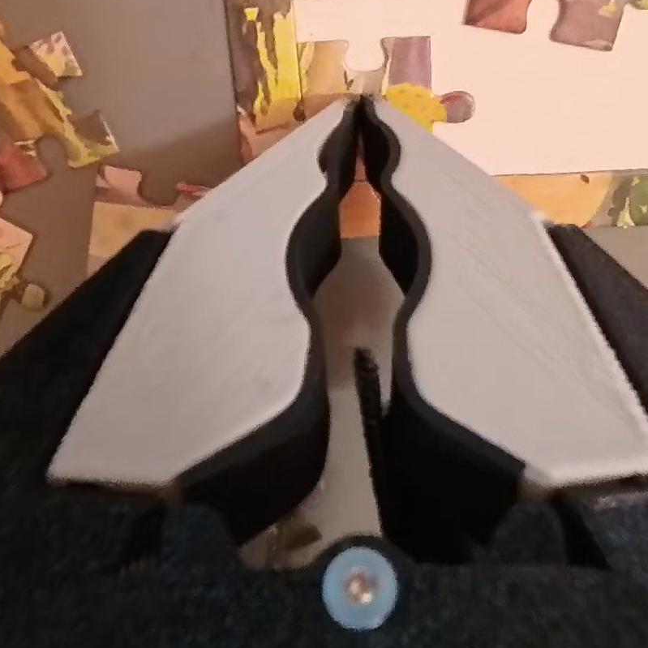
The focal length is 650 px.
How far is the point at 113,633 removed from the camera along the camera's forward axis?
2.25 inches

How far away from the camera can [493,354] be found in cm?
7.8

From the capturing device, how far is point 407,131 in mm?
113

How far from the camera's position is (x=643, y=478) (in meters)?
0.067

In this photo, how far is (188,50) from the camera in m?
0.147

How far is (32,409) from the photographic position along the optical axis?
0.251 feet

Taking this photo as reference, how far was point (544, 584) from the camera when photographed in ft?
0.187

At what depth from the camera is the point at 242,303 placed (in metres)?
0.086
